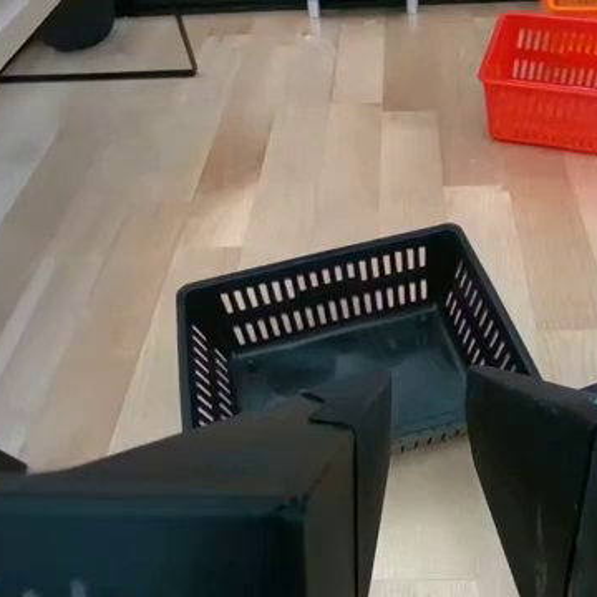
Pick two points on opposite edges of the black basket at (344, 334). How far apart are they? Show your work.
Physical size ~ 15.5 cm
Opposite edges: (181, 393), (510, 318)
Size in the image = sqrt((510 - 181)**2 + (393 - 318)**2) = 337 px
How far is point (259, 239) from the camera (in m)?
0.375
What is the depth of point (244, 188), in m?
0.410
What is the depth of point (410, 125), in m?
0.453
